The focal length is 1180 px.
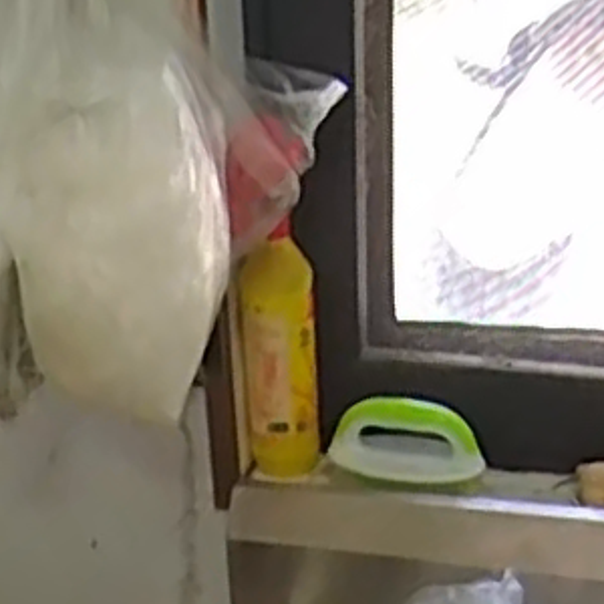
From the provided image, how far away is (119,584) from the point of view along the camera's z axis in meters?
1.059

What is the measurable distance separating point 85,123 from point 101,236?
11.4 centimetres

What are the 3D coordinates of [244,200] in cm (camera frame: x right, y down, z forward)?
(-4.2, -7.4, 89.7)

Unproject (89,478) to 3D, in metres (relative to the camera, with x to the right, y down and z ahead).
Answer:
(-0.187, 0.155, 1.036)

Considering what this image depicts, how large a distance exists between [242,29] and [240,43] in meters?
0.018

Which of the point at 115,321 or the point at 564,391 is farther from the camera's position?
the point at 564,391

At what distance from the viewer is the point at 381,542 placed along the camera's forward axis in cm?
93.3

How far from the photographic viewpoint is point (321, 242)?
0.985 meters

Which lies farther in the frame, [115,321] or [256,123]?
[256,123]

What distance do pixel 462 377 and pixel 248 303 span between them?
0.194 meters

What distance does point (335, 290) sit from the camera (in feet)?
3.294

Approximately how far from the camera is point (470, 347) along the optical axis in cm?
100.6

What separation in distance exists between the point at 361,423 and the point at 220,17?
0.338m

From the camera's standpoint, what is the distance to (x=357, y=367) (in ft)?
3.360

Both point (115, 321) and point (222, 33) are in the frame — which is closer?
point (115, 321)

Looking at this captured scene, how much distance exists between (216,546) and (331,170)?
335 mm

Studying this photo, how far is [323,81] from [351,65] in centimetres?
3.5

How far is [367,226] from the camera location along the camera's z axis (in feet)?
3.307

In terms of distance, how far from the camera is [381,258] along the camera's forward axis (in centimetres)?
101.6

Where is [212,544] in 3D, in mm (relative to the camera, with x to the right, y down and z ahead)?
(-78, 211, 1016)

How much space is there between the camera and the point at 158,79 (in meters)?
0.758
